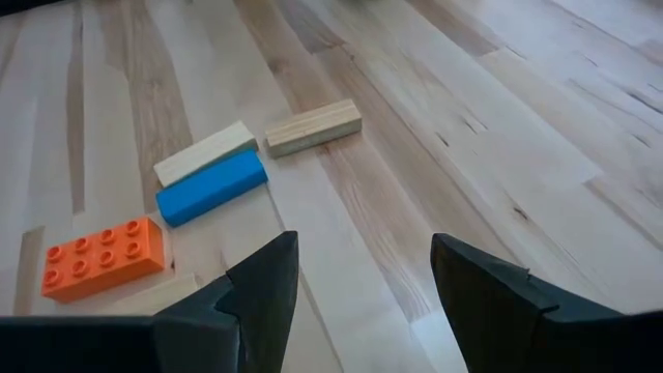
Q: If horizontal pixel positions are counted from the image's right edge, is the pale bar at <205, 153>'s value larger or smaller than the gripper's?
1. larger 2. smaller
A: 1
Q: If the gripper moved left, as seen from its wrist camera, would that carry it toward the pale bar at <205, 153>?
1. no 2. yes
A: 2
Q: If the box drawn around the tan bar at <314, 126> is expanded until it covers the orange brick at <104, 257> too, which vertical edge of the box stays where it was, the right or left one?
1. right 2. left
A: 1
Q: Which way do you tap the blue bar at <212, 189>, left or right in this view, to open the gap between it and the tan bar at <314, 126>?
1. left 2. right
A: 1
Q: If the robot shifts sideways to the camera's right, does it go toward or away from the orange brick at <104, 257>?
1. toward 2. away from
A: 2
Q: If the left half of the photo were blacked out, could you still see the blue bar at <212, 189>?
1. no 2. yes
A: 1
